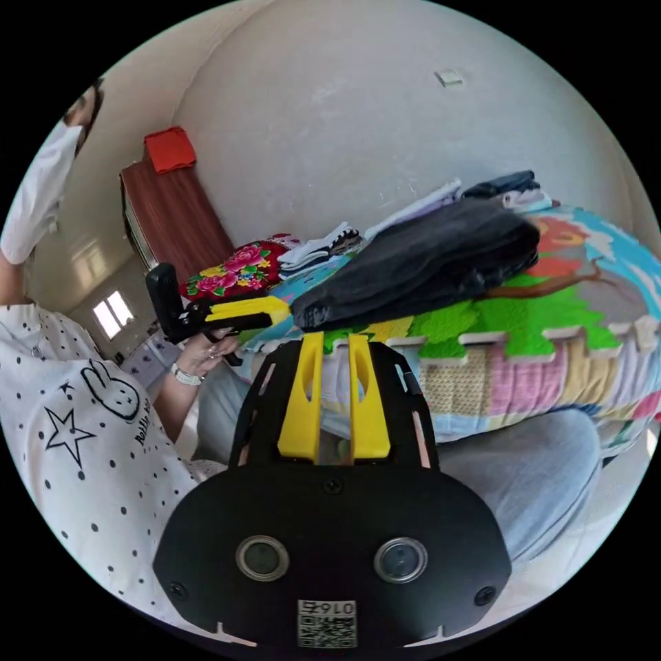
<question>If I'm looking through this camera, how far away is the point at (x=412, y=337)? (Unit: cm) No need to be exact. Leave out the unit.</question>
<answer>18</answer>
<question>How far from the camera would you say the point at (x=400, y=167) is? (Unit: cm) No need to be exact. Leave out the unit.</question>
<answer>70</answer>
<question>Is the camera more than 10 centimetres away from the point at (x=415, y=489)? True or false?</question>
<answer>false</answer>
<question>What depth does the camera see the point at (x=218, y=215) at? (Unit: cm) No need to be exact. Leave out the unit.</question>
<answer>140</answer>
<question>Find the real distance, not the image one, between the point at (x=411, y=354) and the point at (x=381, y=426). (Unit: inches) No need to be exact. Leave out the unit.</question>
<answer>5</answer>
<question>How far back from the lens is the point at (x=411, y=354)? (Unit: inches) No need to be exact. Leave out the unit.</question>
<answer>7</answer>
